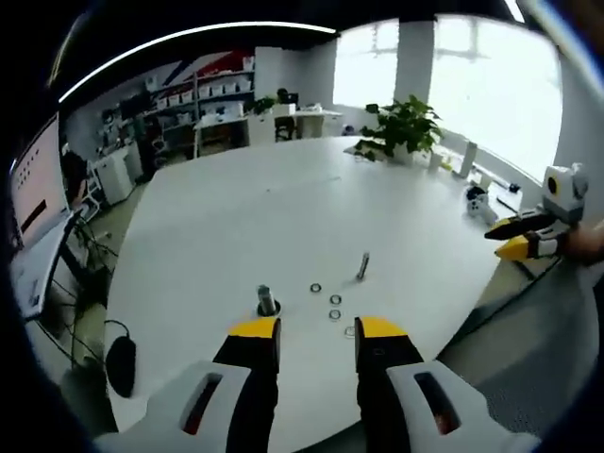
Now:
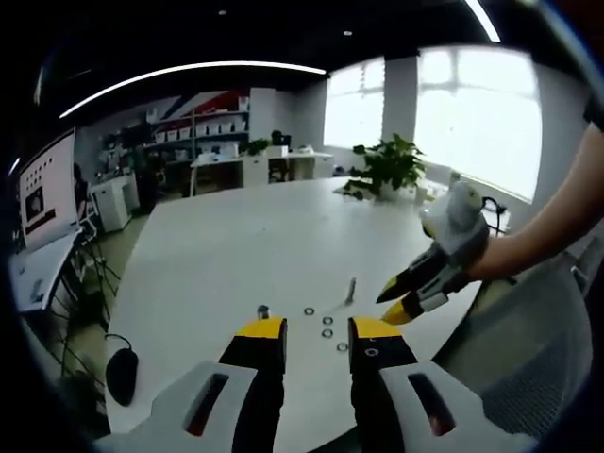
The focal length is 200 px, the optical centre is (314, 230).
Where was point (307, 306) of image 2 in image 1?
[313, 282]
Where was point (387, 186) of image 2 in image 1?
[401, 148]
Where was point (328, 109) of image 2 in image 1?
[338, 68]
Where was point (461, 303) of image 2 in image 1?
[477, 284]
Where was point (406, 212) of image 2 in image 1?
[419, 178]
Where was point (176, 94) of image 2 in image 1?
[175, 60]
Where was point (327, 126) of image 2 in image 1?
[337, 85]
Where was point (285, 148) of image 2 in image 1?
[292, 106]
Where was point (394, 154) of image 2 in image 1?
[410, 116]
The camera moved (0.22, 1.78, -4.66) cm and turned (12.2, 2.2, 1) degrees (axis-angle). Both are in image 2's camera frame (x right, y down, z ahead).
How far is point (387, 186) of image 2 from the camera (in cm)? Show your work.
Same point in image 1: (401, 148)
Lens distortion: too large to triangulate
Depth by eye: about 96.2 cm
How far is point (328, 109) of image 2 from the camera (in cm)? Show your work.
Same point in image 1: (338, 68)
Lens distortion: too large to triangulate
Depth by eye: about 379.8 cm
